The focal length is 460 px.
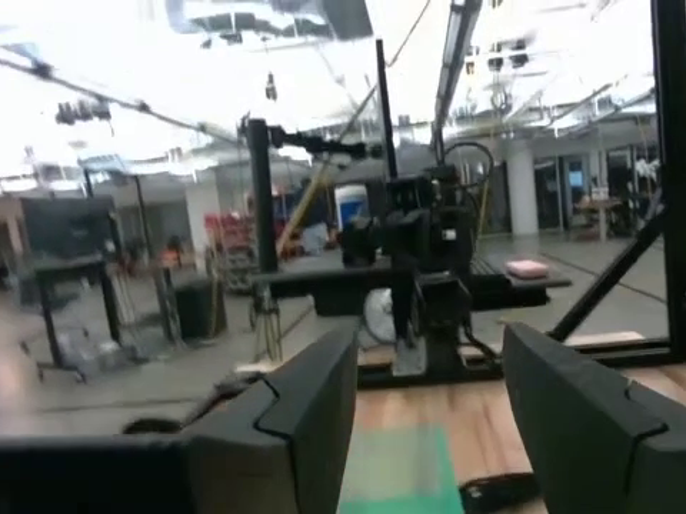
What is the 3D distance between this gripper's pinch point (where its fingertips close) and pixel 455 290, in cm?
60.5

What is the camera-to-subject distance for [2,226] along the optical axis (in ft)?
15.030

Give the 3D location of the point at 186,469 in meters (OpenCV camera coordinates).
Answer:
(-0.012, 0.016, 0.036)

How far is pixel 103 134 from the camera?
4.533 m

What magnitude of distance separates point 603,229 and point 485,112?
1.677 metres

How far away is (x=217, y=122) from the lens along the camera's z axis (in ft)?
14.752

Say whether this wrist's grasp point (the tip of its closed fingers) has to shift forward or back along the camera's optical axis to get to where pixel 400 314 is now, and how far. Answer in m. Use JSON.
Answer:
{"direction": "forward", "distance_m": 0.649}

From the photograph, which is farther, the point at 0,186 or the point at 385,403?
the point at 0,186

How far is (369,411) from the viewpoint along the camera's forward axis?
0.645 metres

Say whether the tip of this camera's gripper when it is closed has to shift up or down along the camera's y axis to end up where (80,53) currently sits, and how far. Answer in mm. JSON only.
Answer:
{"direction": "up", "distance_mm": 1664}

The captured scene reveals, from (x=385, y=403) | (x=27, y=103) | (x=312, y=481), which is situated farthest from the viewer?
(x=27, y=103)

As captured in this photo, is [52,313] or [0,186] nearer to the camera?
[52,313]

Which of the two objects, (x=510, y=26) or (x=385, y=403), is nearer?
(x=385, y=403)

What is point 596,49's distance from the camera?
420.2 cm

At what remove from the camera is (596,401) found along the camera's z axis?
0.064 meters

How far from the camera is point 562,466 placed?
7.4 cm

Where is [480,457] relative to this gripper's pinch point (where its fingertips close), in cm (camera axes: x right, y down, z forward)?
(12.8, 19.8, 37.8)

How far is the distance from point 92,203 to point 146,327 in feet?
3.606

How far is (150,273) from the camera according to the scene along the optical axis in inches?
171.38

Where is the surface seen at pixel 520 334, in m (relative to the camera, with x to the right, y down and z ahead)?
(0.037, 0.016, 0.093)

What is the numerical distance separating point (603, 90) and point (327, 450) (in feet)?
17.078

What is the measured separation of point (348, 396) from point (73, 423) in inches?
131.40

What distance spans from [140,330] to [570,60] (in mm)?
4673

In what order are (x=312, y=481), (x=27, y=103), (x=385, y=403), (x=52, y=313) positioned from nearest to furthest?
(x=312, y=481)
(x=385, y=403)
(x=52, y=313)
(x=27, y=103)

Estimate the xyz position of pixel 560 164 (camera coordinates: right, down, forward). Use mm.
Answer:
(2198, -932, 4467)

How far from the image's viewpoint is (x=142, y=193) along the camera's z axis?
4.589 meters

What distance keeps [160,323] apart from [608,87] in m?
4.674
